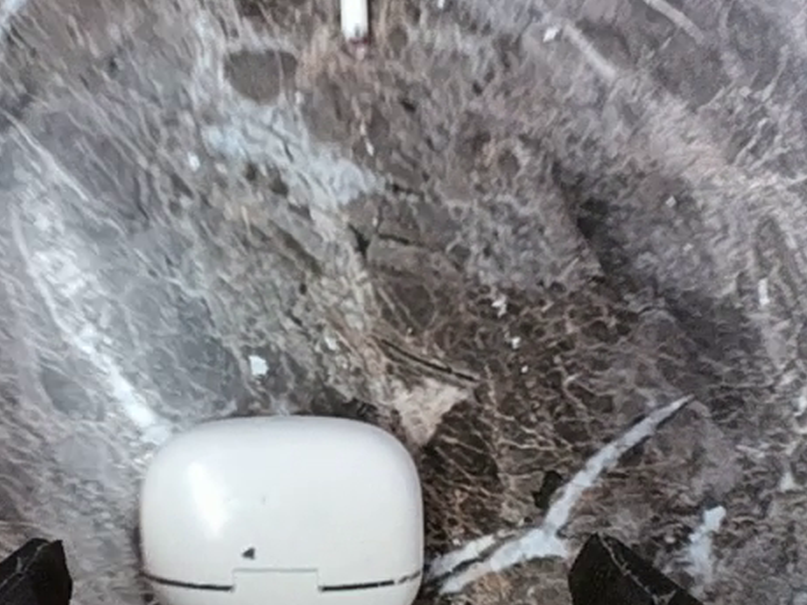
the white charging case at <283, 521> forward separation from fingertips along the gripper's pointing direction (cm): 0.8
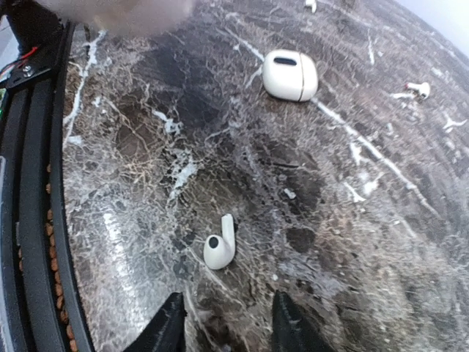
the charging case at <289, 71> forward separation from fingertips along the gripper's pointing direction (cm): 13.1
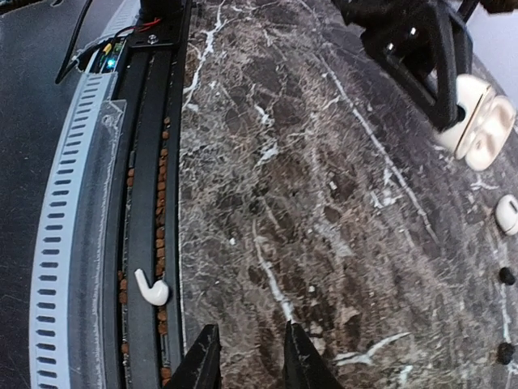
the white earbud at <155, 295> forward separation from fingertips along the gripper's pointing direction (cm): 7.0
